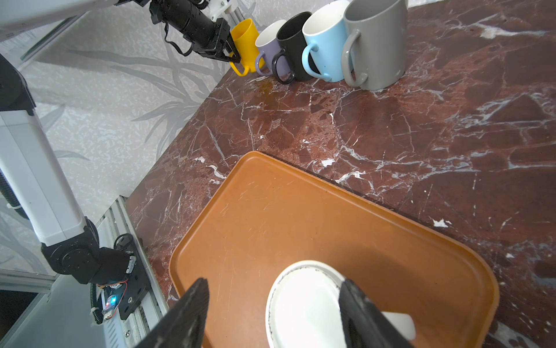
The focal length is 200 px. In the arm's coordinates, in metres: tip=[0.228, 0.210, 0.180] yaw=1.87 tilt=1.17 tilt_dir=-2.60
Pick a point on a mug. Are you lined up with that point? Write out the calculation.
Mug: at (375, 19)
Where the gripper would land if it went straight down: (321, 304)
Gap right in the picture ~ 0.130 m
Gap up in the picture ~ 0.289 m
Picture right, in the arm's axes = (cos(yaw), sin(yaw)) = (cos(1.87), sin(1.87)) = (-0.295, 0.956)
Picture up, in the arm's axes = (-sin(yaw), cos(yaw)) = (-0.956, -0.295)
Move = gap right * picture right + gap up * picture up = 0.130 * (-0.295, 0.956) + 0.289 * (-0.956, -0.295) = (-0.315, 0.039) m
New position = tip + move = (0.228, 0.210) + (-0.315, 0.039) = (-0.087, 0.249) m
Length of the move = sqrt((-0.315)**2 + 0.039**2) = 0.317 m
Lined up (within 0.02 m)? 0.317 >= 0.02, so no
